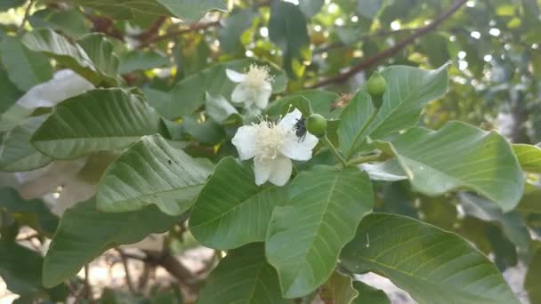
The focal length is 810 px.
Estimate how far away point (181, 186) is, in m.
0.37
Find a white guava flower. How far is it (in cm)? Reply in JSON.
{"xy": [274, 148], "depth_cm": 39.7}
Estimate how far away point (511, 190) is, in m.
0.31
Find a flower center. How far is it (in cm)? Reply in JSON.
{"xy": [269, 140], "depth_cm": 40.4}
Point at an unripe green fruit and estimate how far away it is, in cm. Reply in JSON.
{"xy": [376, 89], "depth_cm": 36.7}
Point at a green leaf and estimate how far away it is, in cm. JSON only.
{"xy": [459, 163], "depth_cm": 33.3}
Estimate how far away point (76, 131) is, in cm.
41.0
